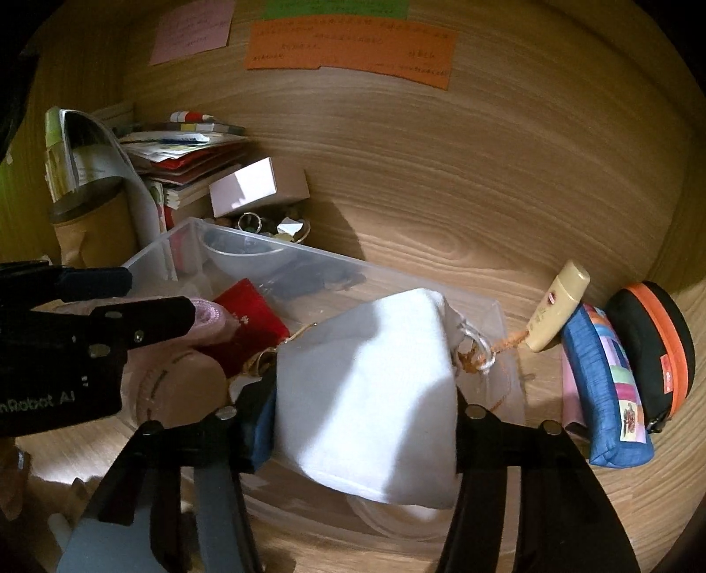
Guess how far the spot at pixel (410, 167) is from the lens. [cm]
Approximately 23.0 cm
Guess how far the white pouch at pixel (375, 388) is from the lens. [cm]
Approximately 8.1 cm
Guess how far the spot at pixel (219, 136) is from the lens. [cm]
Approximately 19.2 cm
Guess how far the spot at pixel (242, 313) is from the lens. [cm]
Approximately 19.9 cm
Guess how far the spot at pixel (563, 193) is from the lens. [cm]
Approximately 19.0 cm
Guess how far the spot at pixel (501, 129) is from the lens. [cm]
Approximately 18.2 cm
